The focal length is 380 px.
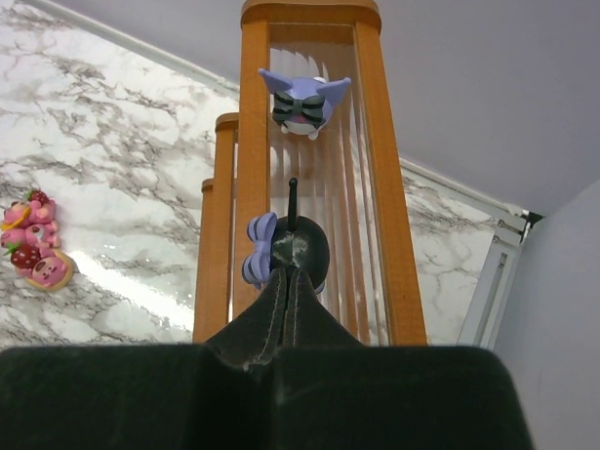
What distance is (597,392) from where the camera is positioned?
1.106 feet

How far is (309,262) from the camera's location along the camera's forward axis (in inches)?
6.02

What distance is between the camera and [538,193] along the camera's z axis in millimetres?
545

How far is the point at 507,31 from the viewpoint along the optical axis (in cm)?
38.2

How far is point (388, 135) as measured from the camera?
25.8cm

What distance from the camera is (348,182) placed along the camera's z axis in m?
0.249

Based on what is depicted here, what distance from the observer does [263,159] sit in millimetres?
242

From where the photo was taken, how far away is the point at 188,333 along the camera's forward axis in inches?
19.05

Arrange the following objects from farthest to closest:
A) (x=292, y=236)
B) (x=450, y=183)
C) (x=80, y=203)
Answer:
(x=450, y=183), (x=80, y=203), (x=292, y=236)

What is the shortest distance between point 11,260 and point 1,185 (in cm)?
15.9

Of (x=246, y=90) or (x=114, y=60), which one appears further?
(x=114, y=60)

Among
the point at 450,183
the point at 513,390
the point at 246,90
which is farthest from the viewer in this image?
the point at 450,183

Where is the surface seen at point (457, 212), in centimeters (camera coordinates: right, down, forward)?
(23.5, -1.9, 56.6)

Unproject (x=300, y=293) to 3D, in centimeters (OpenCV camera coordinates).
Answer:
(0.0, 2.1, 11.5)

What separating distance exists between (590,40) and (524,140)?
143 millimetres

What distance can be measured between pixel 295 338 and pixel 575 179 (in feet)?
1.815

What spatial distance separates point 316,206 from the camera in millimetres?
241

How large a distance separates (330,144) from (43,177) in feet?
1.646

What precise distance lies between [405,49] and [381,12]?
0.052m

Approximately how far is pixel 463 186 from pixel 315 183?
42.1cm

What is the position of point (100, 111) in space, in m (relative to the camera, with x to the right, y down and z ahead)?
(-0.318, -0.181, 0.615)

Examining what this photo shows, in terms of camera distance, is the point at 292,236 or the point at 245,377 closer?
the point at 245,377

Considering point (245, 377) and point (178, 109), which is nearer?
point (245, 377)
